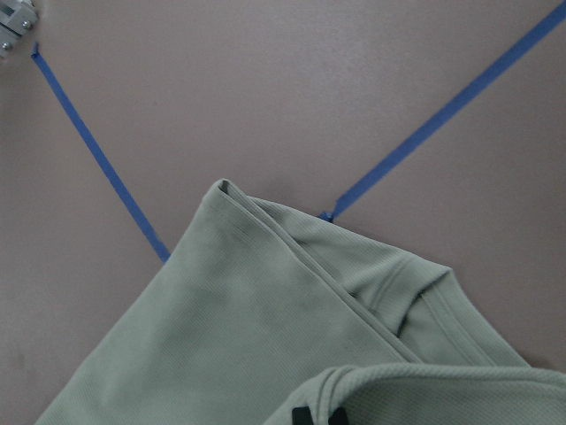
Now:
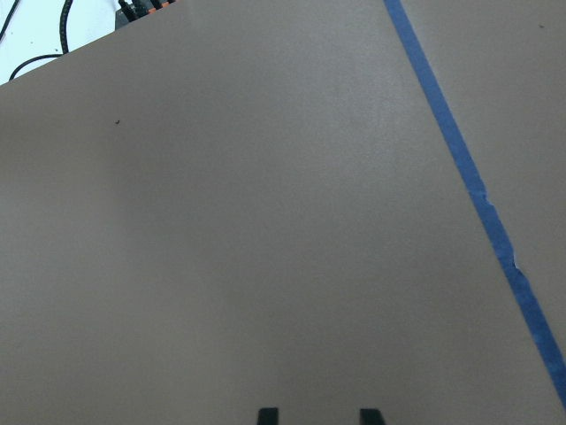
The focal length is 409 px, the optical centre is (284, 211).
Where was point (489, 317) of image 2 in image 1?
out of view
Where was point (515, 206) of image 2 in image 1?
out of view
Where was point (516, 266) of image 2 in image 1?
out of view
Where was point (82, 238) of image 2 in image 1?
[175, 17]
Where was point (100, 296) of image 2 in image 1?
[204, 41]
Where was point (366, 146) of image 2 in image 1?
out of view
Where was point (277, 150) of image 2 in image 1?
out of view
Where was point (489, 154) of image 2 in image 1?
out of view
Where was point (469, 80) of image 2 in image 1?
out of view
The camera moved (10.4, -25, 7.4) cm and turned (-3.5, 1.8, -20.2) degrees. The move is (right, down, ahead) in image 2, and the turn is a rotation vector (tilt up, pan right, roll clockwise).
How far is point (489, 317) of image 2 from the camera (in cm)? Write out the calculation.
Match in image 1: out of view, so can't triangulate
Depth by eye ~ 22.8 cm
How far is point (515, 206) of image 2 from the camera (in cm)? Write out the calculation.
Match in image 1: out of view, so can't triangulate
Depth by eye ~ 23.7 cm
